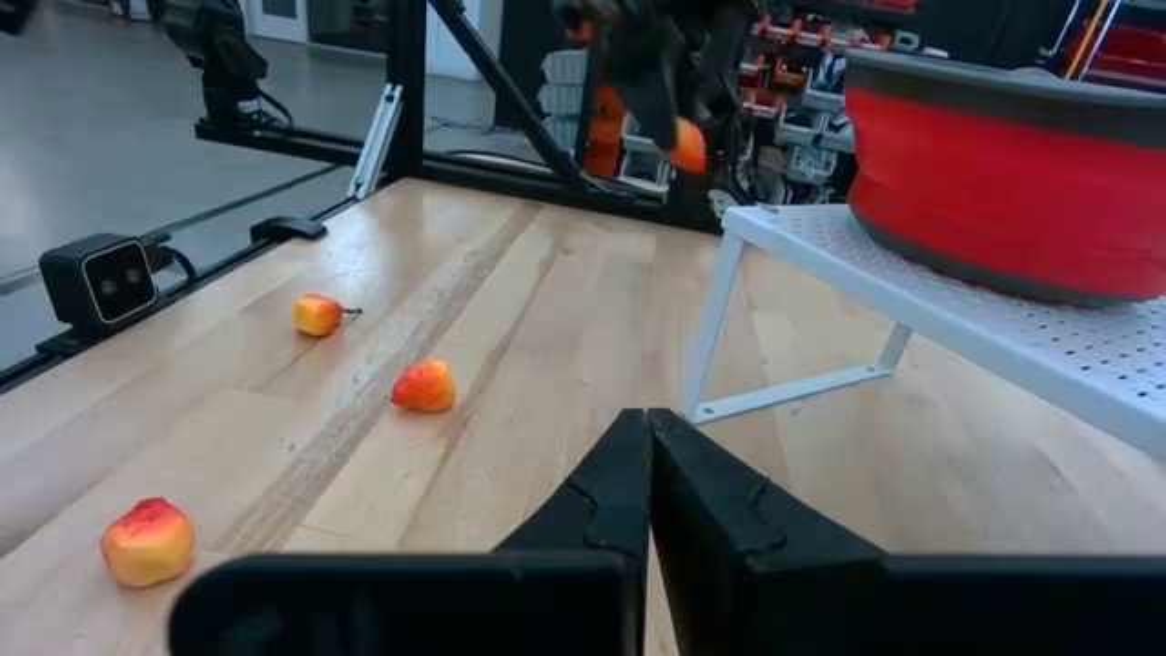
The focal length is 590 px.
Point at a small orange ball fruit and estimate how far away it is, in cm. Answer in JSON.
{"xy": [148, 540], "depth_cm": 21.6}
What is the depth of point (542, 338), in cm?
43.7
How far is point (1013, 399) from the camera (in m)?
0.462
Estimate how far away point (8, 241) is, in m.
2.109
